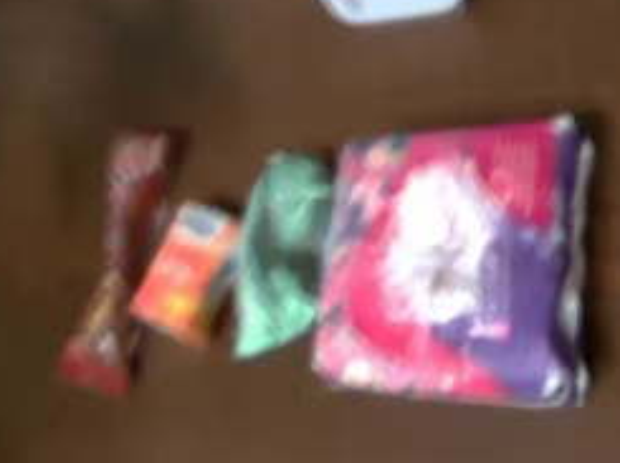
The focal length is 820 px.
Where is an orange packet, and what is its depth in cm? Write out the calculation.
Location: (175, 299)
Endpoints: (165, 330), (221, 211)
Apparent size = sqrt((221 - 165)^2 + (330 - 211)^2) = 132 px
True size: about 7.6 cm
Distance = focal length * true size / apparent size = 820 * 7.6 / 132 = 47.2 cm
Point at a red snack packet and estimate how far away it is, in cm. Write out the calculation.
Location: (97, 360)
Endpoints: (91, 388), (142, 135)
Apparent size = sqrt((142 - 91)^2 + (388 - 135)^2) = 258 px
True size: about 16.5 cm
Distance = focal length * true size / apparent size = 820 * 16.5 / 258 = 52.4 cm
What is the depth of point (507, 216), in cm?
37.8
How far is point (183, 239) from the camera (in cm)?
49.7
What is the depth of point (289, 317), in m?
0.443
